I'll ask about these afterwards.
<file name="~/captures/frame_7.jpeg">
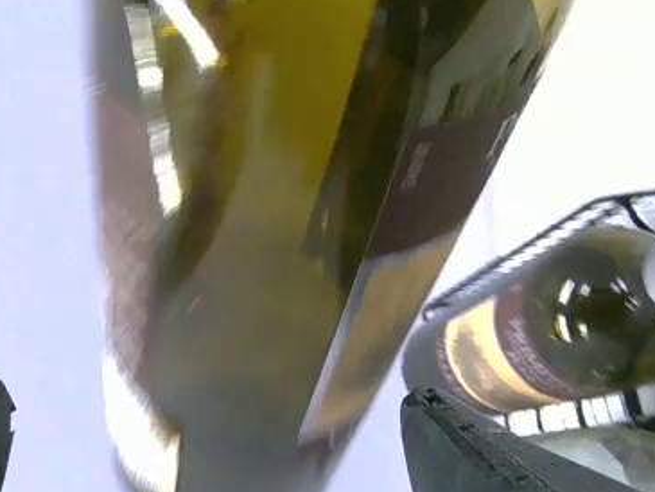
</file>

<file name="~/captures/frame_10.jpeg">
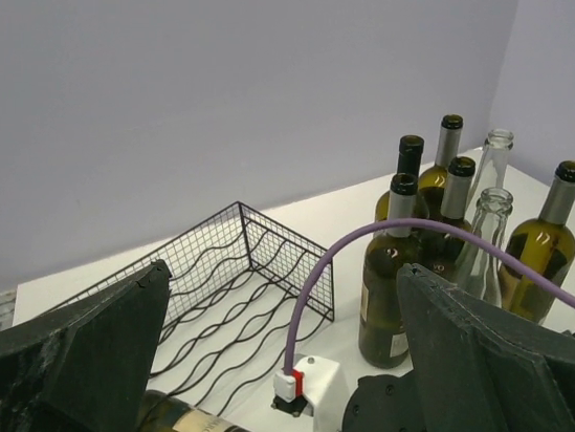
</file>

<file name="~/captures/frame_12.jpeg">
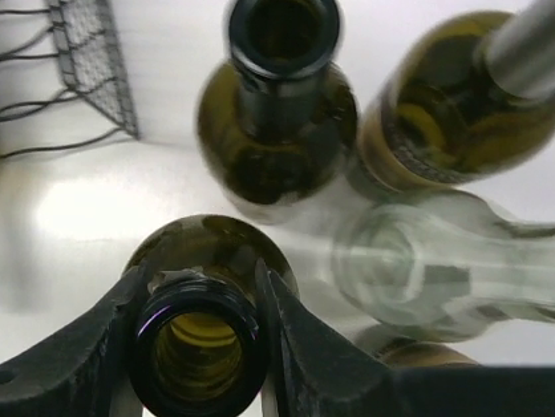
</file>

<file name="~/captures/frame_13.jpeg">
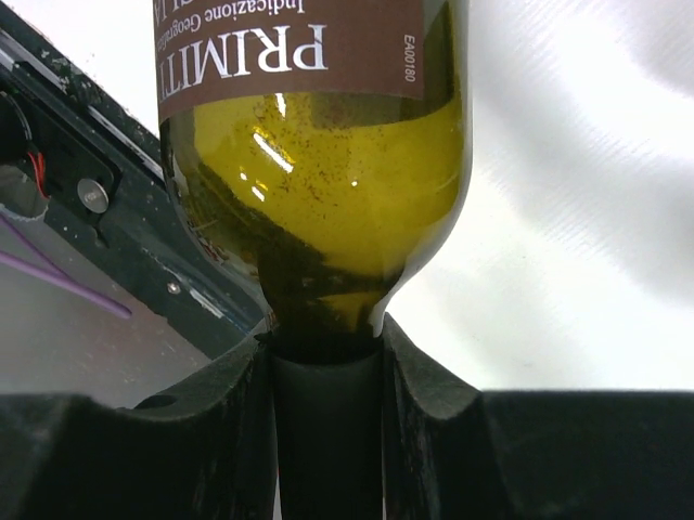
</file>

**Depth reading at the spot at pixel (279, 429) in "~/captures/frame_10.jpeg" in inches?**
From the lens, the spot at pixel (279, 429) in "~/captures/frame_10.jpeg" is about 20.3 inches away.

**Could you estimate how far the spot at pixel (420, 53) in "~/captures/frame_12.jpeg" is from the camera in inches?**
The distance between the lens and the spot at pixel (420, 53) in "~/captures/frame_12.jpeg" is 9.3 inches.

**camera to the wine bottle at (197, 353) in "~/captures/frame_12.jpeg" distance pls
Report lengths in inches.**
The distance between the camera and the wine bottle at (197, 353) in "~/captures/frame_12.jpeg" comes out to 4.8 inches.

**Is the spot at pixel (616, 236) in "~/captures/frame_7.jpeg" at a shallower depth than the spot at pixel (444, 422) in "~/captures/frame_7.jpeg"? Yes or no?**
no

